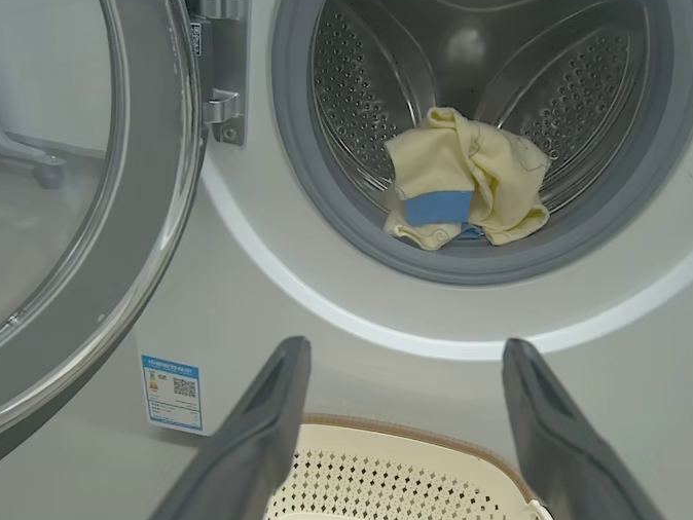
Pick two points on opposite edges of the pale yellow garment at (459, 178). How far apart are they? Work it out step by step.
Actual size ≈ 14.4 cm
Endpoints: (394, 178), (540, 180)
Apparent size = sqrt((540 - 394)^2 + (180 - 178)^2) = 146 px
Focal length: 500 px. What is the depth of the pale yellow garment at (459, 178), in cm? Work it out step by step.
Depth = focal length * actual size / apparent size = 500 * 14.4 / 146 = 49.3 cm
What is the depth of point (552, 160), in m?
0.532
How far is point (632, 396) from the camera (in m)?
0.514
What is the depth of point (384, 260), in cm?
47.6
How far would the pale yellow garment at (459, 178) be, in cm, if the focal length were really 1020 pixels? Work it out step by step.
Depth = focal length * actual size / apparent size = 1020 * 14.4 / 146 = 100.6 cm
